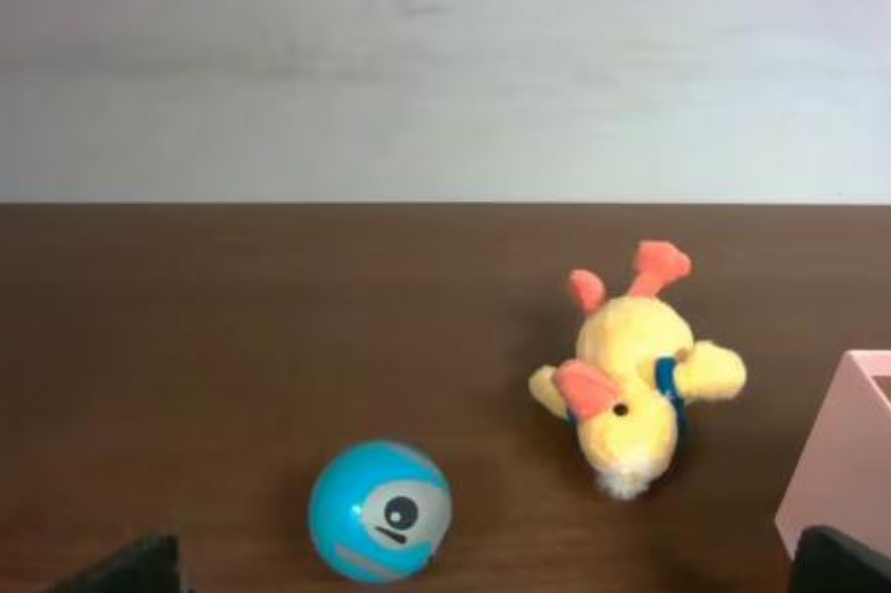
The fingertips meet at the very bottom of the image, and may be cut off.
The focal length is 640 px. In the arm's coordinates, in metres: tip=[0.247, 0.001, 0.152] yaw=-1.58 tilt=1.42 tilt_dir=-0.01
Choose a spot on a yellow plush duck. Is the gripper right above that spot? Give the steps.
Yellow plush duck: pixel (629, 390)
Spot straight below the gripper: below the picture
Error right in the picture ≈ 0.068 m
Error up in the picture ≈ 0.184 m
Picture right, in the arm's axes = (cos(yaw), sin(yaw)) = (cos(-1.58), sin(-1.58)) = (-0.009, -1.000)
Picture up, in the arm's axes = (-sin(yaw), cos(yaw)) = (1.000, -0.009)
Move = error right × picture right + error up × picture up = 0.068 × (-0.009, -1.000) + 0.184 × (1.000, -0.009) = (0.183, -0.070) m
Target = tip + move = (0.247, 0.001) + (0.183, -0.070) = (0.430, -0.069) m
Distance to move = √(0.183² + (-0.070)²) = 0.196 m
Lined up (within 0.02 m)? 0.196 ≥ 0.02, so no
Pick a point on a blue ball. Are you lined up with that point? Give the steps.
Blue ball: pixel (380, 511)
Spot straight below the gripper: below the picture
Error right in the picture ≈ -0.041 m
Error up in the picture ≈ 0.103 m
Picture right, in the arm's axes = (cos(yaw), sin(yaw)) = (cos(-1.58), sin(-1.58)) = (-0.009, -1.000)
Picture up, in the arm's axes = (-sin(yaw), cos(yaw)) = (1.000, -0.009)
Move = error right × picture right + error up × picture up = -0.041 × (-0.009, -1.000) + 0.103 × (1.000, -0.009) = (0.103, 0.040) m
Target = tip + move = (0.247, 0.001) + (0.103, 0.040) = (0.350, 0.041) m
Distance to move = √(0.103² + 0.040²) = 0.110 m
Lined up (within 0.02 m)? 0.110 ≥ 0.02, so no
